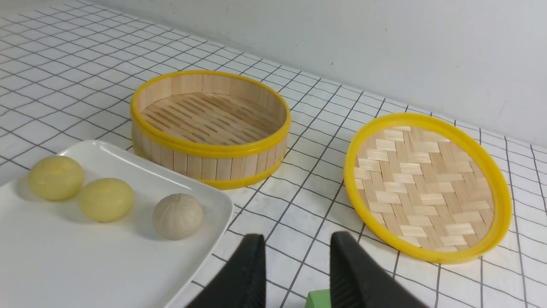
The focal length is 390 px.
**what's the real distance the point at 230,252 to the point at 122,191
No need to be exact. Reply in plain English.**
~0.13 metres

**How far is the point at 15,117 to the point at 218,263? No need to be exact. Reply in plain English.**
Just about 0.39 metres.

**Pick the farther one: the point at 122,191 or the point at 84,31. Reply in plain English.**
The point at 84,31.

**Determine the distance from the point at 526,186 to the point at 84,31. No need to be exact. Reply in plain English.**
Approximately 0.90 metres.

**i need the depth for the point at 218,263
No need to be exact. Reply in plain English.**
Approximately 0.40 metres.

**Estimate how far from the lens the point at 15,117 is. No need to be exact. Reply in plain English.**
Depth: 0.56 metres.

